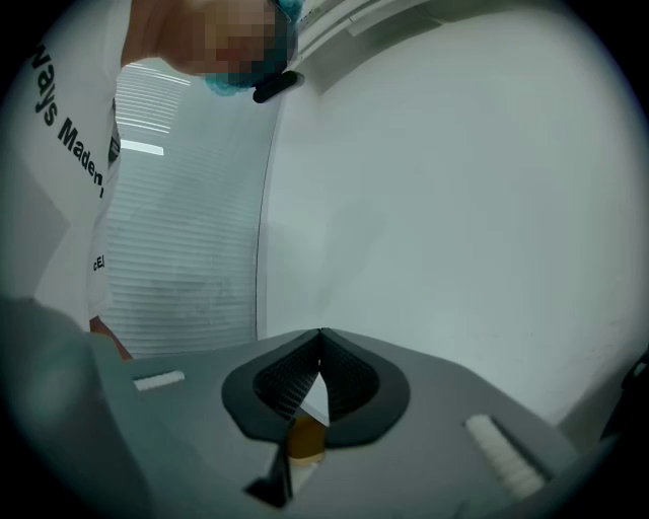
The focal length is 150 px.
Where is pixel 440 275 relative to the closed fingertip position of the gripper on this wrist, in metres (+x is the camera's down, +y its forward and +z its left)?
(0.000, 0.286, -0.352)

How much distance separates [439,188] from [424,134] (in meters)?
0.24

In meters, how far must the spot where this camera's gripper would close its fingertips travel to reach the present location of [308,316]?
0.57

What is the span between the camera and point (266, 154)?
0.64m

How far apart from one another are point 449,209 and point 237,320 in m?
0.84

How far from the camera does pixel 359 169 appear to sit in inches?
24.48

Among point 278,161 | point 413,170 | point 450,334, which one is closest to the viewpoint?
point 450,334

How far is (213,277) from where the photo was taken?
0.48 metres

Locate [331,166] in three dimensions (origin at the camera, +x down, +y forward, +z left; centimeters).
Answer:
(-47.6, 73.3, -3.4)

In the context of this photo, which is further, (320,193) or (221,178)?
(320,193)

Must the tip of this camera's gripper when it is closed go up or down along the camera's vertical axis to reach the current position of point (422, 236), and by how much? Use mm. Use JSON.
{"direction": "up", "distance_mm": 120}

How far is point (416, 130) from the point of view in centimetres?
44.7

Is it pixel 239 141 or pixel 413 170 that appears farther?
pixel 239 141

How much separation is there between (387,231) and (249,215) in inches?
21.57

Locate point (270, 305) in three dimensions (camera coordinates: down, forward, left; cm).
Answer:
(20.0, 60.3, 22.6)

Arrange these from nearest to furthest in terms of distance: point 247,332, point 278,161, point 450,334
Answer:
point 450,334, point 247,332, point 278,161

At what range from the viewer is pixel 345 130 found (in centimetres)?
69.9

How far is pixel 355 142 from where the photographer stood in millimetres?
648

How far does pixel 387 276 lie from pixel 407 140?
540 millimetres

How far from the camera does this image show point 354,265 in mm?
598

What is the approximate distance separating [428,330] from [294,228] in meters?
0.63

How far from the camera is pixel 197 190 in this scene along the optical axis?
0.45m

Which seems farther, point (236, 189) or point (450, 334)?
point (236, 189)

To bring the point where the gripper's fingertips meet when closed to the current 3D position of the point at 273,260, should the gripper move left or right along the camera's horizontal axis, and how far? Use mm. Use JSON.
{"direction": "left", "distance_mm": 209}

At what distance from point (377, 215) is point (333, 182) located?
307mm

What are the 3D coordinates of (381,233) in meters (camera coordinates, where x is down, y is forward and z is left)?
(-0.087, 0.535, -0.208)

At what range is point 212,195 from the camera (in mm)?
485
